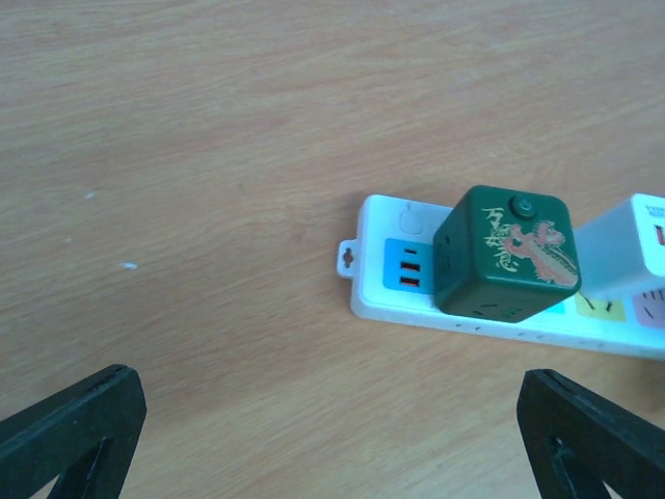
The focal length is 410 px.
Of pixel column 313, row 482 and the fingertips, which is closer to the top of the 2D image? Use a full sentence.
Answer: The fingertips are nearer the top of the 2D image than pixel column 313, row 482.
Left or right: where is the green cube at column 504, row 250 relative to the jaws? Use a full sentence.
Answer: For alignment with the green cube at column 504, row 250, the direction of travel is right.
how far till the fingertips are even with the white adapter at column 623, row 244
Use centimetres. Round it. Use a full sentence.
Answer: Only counting the approach direction, the white adapter at column 623, row 244 is forward of the fingertip plane by 13 centimetres.
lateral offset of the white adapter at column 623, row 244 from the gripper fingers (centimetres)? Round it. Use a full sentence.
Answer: Laterally, the white adapter at column 623, row 244 lies away from the gripper tips by 16 centimetres right.
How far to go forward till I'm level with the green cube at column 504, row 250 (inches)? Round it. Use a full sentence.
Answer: Moving straight along its axis, the tool tip reaches the level of the green cube at column 504, row 250 after 4 inches.
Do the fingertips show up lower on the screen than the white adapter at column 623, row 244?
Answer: Yes.
